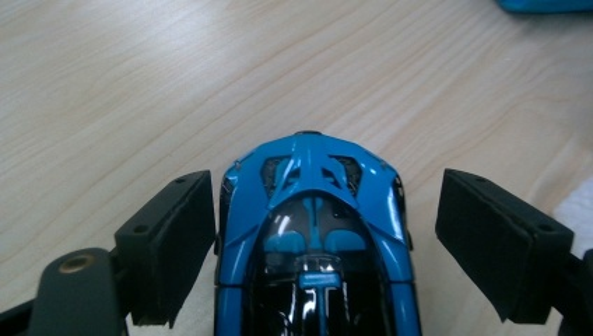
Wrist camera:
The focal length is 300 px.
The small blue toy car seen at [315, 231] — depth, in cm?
That's 10.3 cm.
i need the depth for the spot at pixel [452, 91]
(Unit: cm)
It's 16.1 cm away.
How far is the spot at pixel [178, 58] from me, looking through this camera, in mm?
The depth is 169 mm.
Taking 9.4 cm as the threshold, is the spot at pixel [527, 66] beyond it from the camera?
Yes
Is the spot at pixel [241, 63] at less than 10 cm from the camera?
No
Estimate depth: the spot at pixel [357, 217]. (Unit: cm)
Looks like 10.6 cm.
